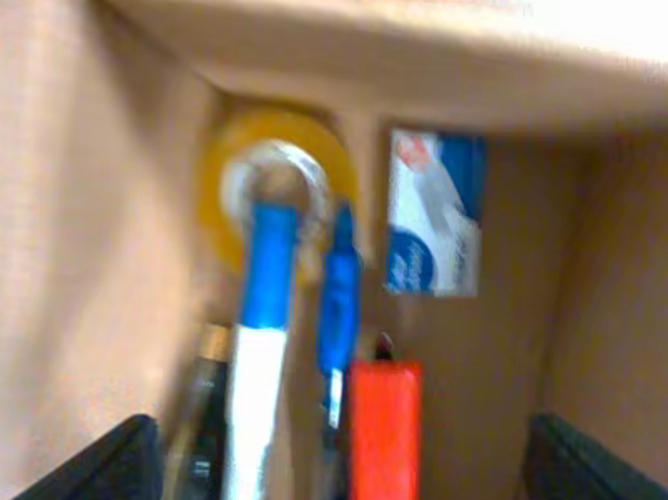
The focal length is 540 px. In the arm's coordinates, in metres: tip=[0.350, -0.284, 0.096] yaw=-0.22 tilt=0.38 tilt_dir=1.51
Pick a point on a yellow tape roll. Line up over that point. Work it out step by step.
Yellow tape roll: pixel (255, 127)
Spot straight below the gripper: (365, 321)
Gap right in the image ≈ -0.035 m
Gap up in the image ≈ 0.067 m
Image right, in the arm's axes = (cos(yaw), sin(yaw)) = (cos(-0.22), sin(-0.22)) = (0.976, -0.218)
Image up, in the arm's axes = (-sin(yaw), cos(yaw)) = (0.218, 0.976)
Move = gap right · image right + gap up · image up = -0.035 · (0.976, -0.218) + 0.067 · (0.218, 0.976) = (-0.020, 0.073) m
Goal = tip + move = (0.350, -0.284) + (-0.020, 0.073) = (0.330, -0.211) m
Distance to move = √((-0.020)² + 0.073²) = 0.076 m
Lined up before the move (within 0.02 m)? 0.076 ≥ 0.02, so no
